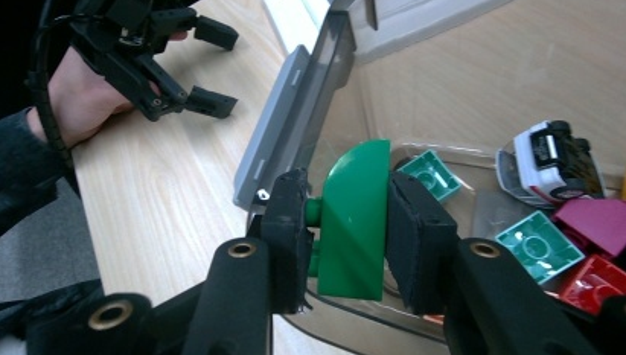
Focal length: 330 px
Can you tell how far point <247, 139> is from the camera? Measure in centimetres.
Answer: 29.1 cm.
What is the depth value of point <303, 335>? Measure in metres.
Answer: 0.213 m.
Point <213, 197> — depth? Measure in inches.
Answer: 10.7 in.
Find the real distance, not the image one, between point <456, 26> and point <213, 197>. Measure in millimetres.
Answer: 265 mm.
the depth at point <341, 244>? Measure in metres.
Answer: 0.097 m.
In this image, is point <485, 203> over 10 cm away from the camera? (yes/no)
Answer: Yes.
